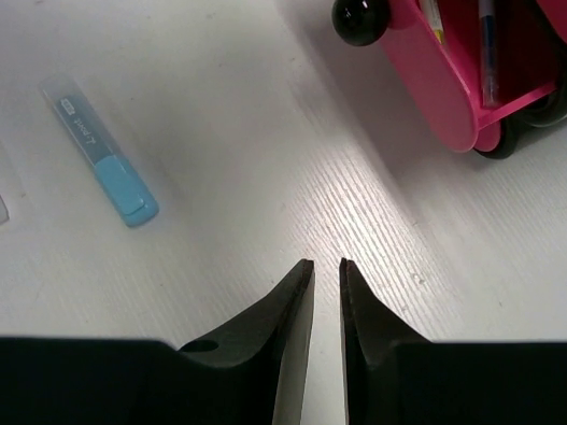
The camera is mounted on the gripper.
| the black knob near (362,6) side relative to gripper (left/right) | right |
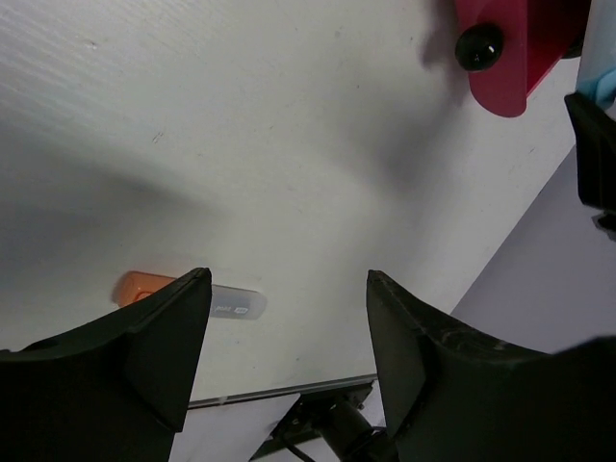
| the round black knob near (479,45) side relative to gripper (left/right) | right |
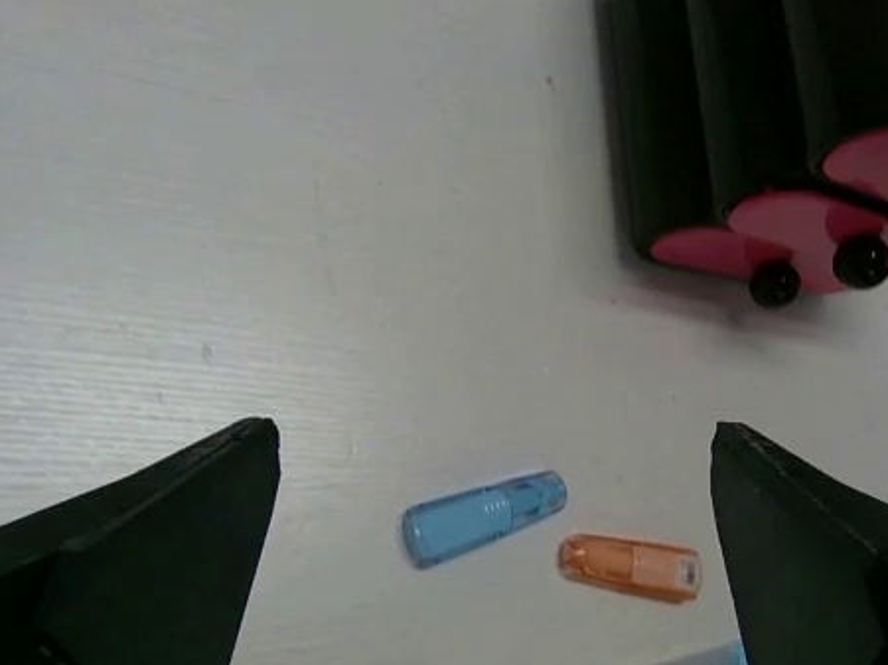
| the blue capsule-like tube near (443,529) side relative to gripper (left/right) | left |
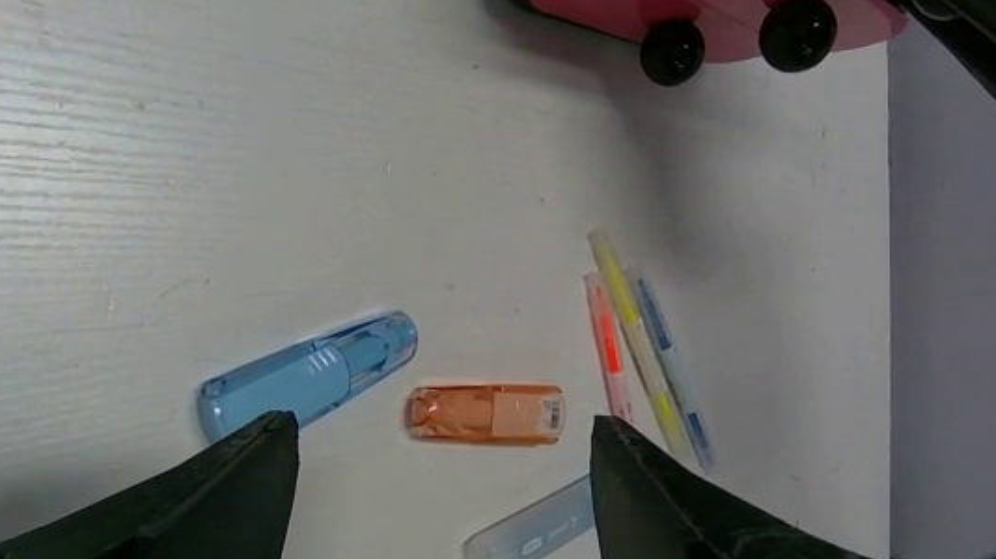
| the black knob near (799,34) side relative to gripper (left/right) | right |
